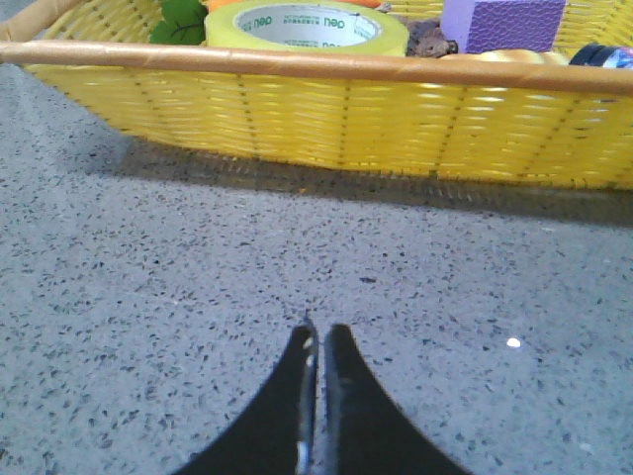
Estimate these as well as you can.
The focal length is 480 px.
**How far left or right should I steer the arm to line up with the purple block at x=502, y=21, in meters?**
0.12 right

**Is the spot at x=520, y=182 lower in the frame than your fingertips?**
no

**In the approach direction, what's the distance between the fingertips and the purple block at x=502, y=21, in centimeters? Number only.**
24

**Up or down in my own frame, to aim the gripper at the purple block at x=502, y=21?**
up

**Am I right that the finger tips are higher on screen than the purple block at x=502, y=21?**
no

